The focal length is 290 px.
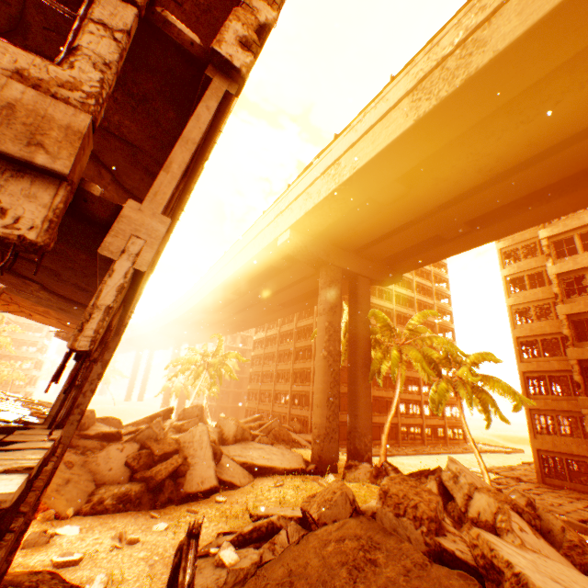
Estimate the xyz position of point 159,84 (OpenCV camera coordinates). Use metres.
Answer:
(-2.09, -3.25, 4.57)

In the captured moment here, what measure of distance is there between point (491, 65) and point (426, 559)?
13493 millimetres

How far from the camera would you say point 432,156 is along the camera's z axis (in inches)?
596

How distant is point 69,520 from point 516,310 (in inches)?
1359

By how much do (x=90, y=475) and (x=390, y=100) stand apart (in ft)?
64.2

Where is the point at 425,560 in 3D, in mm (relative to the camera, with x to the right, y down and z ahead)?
(1654, 3348, 3688)

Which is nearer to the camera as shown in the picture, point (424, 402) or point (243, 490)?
point (243, 490)

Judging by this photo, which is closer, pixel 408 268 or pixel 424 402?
pixel 408 268

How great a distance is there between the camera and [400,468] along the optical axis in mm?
20969

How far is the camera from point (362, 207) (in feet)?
62.7

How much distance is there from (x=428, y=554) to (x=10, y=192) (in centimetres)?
800

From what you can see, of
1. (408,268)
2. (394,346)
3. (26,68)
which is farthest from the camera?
(408,268)

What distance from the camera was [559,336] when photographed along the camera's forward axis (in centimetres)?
2403

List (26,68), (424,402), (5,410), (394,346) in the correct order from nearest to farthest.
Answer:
(26,68)
(5,410)
(394,346)
(424,402)

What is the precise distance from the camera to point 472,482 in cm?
955

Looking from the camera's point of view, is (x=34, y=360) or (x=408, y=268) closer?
(x=408, y=268)

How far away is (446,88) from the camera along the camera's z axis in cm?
1092

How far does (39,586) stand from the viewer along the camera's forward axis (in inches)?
212

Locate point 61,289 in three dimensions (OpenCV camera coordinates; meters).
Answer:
(-4.44, -0.08, 5.61)

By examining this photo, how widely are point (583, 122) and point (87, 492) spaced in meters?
22.9

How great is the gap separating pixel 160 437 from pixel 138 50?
13574 mm

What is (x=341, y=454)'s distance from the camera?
24453 mm

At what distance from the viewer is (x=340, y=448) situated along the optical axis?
30375 millimetres
